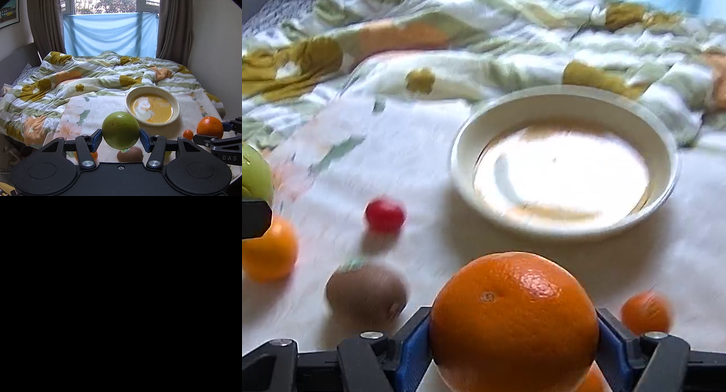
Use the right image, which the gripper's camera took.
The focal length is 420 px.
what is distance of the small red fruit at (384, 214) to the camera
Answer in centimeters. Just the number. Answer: 33.2
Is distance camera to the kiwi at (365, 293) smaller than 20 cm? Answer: no
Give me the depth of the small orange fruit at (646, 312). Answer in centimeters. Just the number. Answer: 23.6
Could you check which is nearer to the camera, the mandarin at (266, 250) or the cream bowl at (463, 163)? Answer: mandarin
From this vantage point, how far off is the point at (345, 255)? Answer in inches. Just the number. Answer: 12.9
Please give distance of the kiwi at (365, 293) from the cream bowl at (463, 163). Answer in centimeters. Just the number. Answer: 14.6
